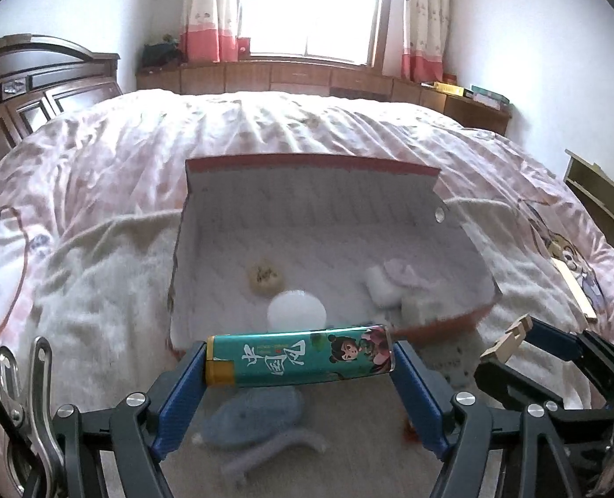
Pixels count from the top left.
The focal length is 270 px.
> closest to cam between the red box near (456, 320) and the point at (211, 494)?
the point at (211, 494)
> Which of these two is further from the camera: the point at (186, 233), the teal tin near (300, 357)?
the point at (186, 233)
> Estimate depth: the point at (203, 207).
26.5 cm
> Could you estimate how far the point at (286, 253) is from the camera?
27.7 cm
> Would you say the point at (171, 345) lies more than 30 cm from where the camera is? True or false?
false
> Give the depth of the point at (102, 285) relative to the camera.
20.9 cm
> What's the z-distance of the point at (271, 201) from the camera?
28.0 cm
